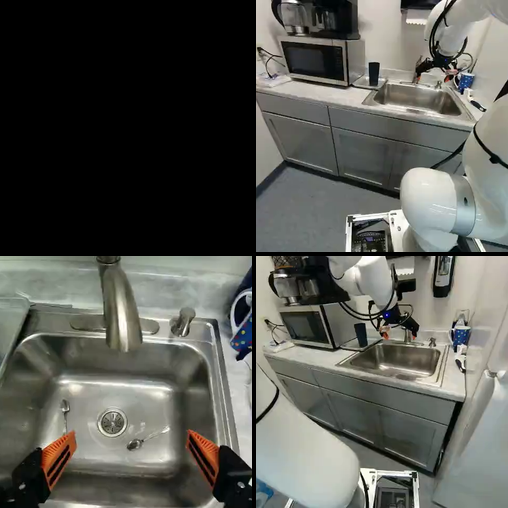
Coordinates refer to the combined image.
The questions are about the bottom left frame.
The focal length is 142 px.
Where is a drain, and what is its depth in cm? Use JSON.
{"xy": [112, 423], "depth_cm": 54.5}
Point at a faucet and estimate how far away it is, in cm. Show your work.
Pixel: (119, 307)
Opposite edges: (103, 304), (135, 300)
Apparent size = sqrt((135 - 103)^2 + (304 - 300)^2) = 32 px
Actual size: about 4.1 cm
Distance = focal length * actual size / apparent size = 142 * 4.1 / 32 = 18.2 cm
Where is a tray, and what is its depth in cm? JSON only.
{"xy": [3, 316], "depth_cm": 42.0}
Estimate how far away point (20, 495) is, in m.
0.097
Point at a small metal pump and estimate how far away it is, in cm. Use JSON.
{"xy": [183, 321], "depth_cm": 37.6}
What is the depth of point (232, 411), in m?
0.346
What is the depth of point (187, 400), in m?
0.468
